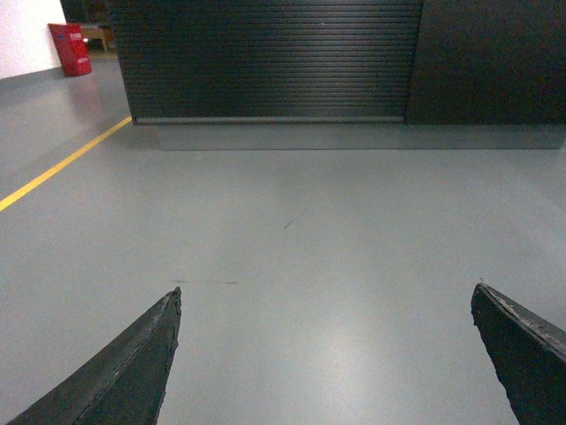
estimated depth of point (338, 61): 153.9 centimetres
sensor-to-checkout at (266, 57) distance: 152.9 centimetres
point (505, 378) camera depth: 8.3 centimetres
more remote of point (298, 35) and point (505, 318): Point (298, 35)
point (368, 93) distance from viewpoint: 160.7 centimetres
